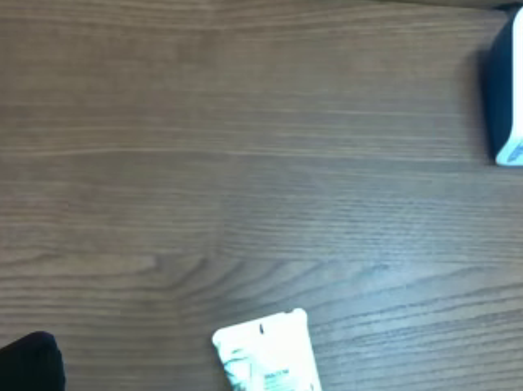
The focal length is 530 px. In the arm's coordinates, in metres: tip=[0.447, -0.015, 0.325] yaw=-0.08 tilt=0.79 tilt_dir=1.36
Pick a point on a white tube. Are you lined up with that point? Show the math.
White tube: at (265, 351)
Going straight down, the gripper lands at: (276, 357)
Offset right in the image ~ -0.008 m
Offset up in the image ~ 0.004 m
Image right, in the arm's axes = (cos(yaw), sin(yaw)) = (cos(-0.08), sin(-0.08)) = (0.997, -0.080)
Image up, in the arm's axes = (-sin(yaw), cos(yaw)) = (0.080, 0.997)
Move = offset right * image right + offset up * image up = -0.008 * (0.997, -0.080) + 0.004 * (0.080, 0.997) = (-0.008, 0.005) m
New position = tip + move = (0.447, -0.015) + (-0.008, 0.005) = (0.439, -0.010) m
Distance to move = sqrt((-0.008)**2 + 0.005**2) = 0.009 m
Lined up (within 0.02 m)? 0.009 < 0.02, so yes
